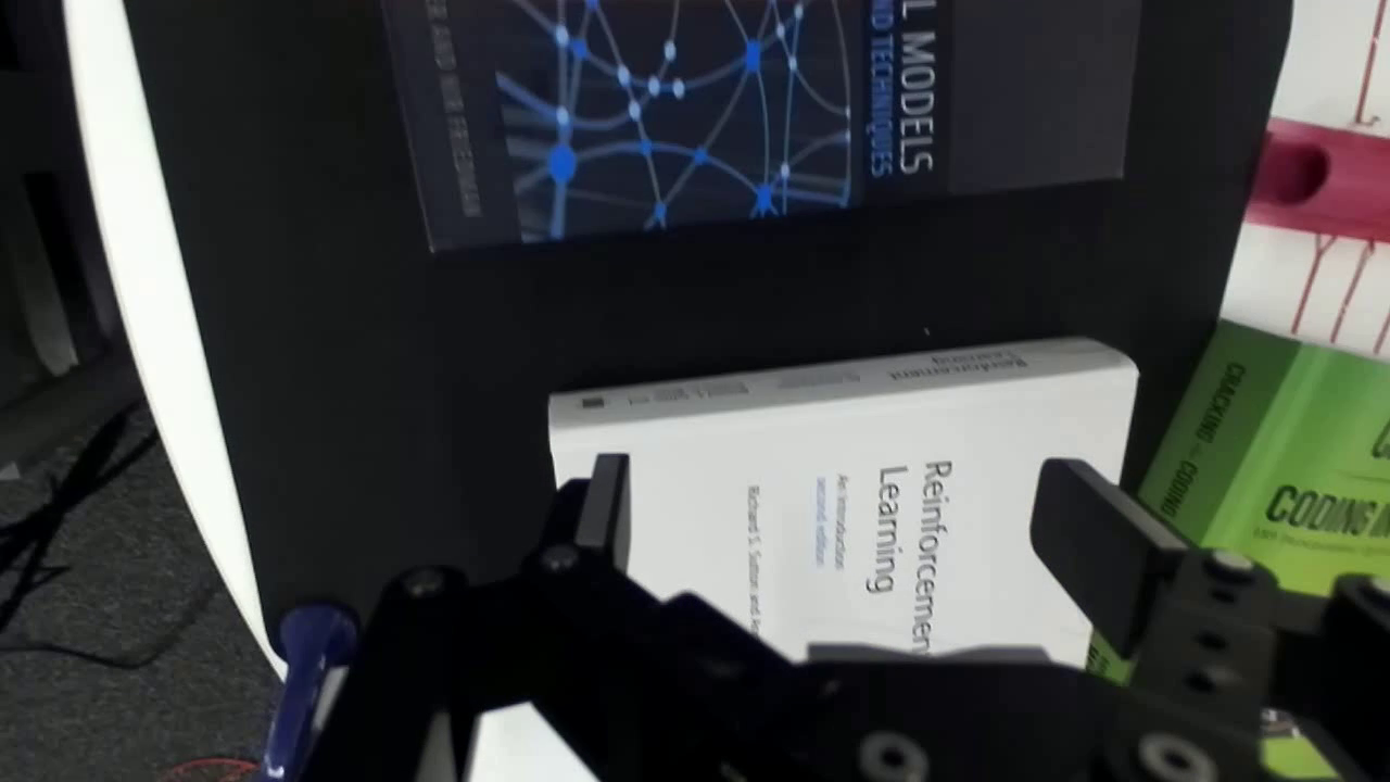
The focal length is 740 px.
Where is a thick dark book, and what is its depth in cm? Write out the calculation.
Location: (615, 115)
Edges: (406, 125), (1126, 125)
Apparent size = 1126 - 406 = 720 px
Actual size ~ 23.5 cm
Distance = focal length * actual size / apparent size = 740 * 23.5 / 720 = 24.2 cm
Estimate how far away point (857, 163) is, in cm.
24.3
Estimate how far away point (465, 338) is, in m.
0.292
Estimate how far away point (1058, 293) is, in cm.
32.5
